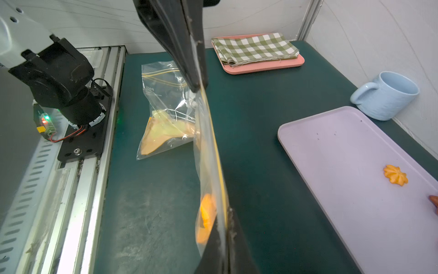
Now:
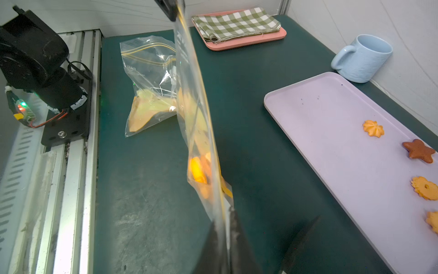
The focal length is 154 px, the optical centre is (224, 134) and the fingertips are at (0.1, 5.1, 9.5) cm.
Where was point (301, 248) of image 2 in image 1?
out of view
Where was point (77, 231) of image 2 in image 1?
[79, 258]
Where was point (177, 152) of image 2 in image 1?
[186, 181]
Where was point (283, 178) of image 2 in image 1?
[293, 223]
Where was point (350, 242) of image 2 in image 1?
out of view
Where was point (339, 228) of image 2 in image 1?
out of view
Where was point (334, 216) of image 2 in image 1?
out of view
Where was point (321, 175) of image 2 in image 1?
[335, 224]
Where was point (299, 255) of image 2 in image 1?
out of view
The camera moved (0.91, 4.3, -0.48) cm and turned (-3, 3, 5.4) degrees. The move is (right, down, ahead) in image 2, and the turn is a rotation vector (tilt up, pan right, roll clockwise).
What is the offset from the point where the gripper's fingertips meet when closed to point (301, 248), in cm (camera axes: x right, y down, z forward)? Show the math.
Match in image 1: out of view, so can't triangulate
Depth by eye: about 23.2 cm
Right of the camera: about 11.7 cm
Down from the camera: about 16.1 cm
From the fingertips = (right, down, depth) - fingertips = (11.7, 16.1, 23.2) - (0.1, 5.1, 9.5) = (11.6, 11.0, 13.7) cm
Between the fingers? no
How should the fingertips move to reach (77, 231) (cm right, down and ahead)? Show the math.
Match in image 1: (79, 258)
Lens distortion: small
With the camera's turn undone = (79, 258) rotated by (3, -3, -5.4) degrees = (82, 264)
Shift in y = 264 - 231 = 33 px
Pixels from centre = 264 - 134 = 130 px
Depth = (focal length * move down - pixels from centre * move ahead) / shift = (154 * 4.3 - 130 * (-0.48)) / 33 = (662.2 - (-62.4)) / 33 = 724.6 / 33 = 22.0 cm
Right of the camera: about -21.0 cm
Down from the camera: about 13.1 cm
From the fingertips = (right, down, depth) - fingertips = (-21.0, 13.1, 22.0) - (0.1, 5.1, 9.5) = (-21.1, 8.0, 12.5) cm
Between the fingers? no
